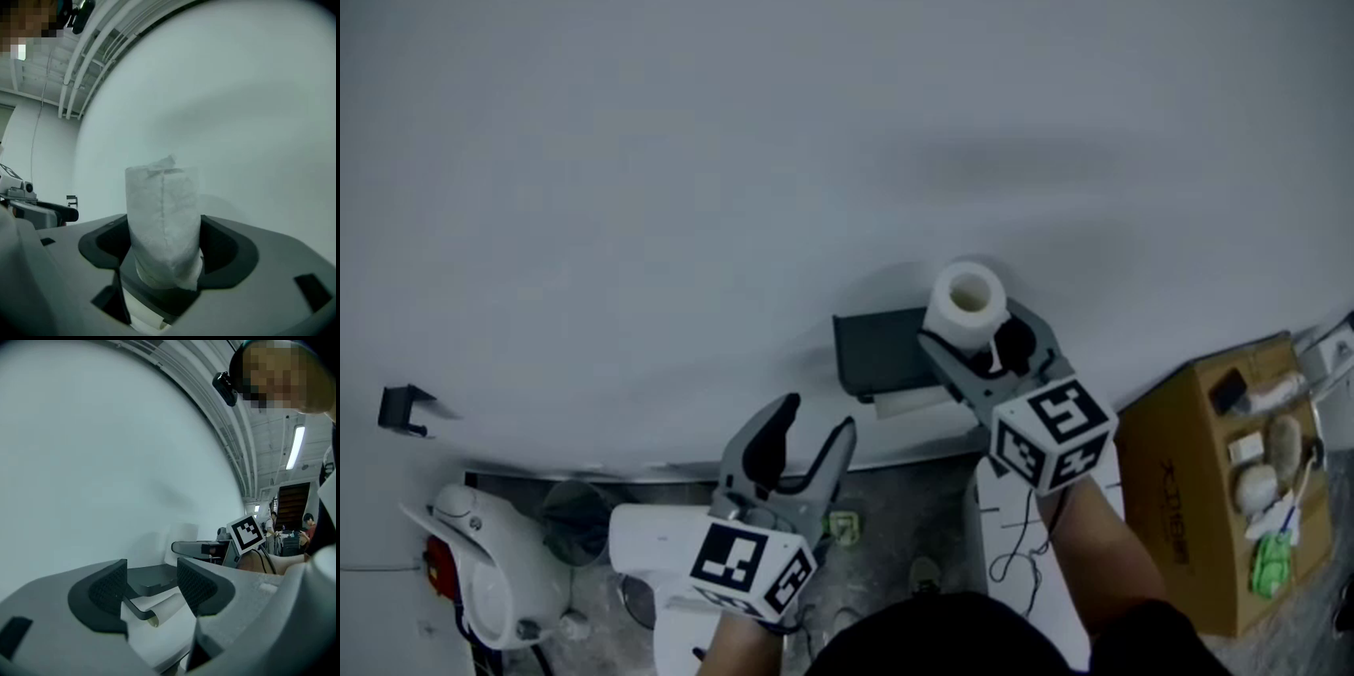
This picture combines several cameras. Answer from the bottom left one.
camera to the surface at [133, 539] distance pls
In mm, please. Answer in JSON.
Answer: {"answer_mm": 221}
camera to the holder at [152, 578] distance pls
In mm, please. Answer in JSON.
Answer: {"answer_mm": 165}
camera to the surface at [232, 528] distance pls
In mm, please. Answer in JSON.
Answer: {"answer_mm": 173}
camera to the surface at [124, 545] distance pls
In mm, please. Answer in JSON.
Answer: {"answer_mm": 201}
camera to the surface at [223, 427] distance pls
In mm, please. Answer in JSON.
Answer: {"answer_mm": 1140}
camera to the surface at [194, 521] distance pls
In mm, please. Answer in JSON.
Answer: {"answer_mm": 434}
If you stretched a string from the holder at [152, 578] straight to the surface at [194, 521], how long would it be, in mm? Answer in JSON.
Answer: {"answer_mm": 314}
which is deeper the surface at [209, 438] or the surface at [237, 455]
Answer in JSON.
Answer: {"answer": "surface at [237, 455]"}
